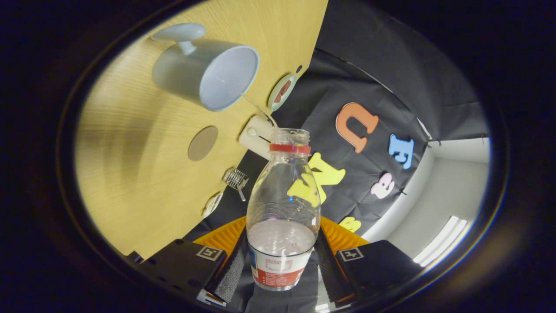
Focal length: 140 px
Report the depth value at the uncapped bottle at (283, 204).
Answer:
The uncapped bottle at (283, 204) sits 3.6 inches from the camera.
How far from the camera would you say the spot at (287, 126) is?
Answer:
The spot at (287, 126) lies at roughly 30.2 inches from the camera.
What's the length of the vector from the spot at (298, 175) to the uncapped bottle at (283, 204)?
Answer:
The 3D distance between the spot at (298, 175) and the uncapped bottle at (283, 204) comes to 1.0 inches.
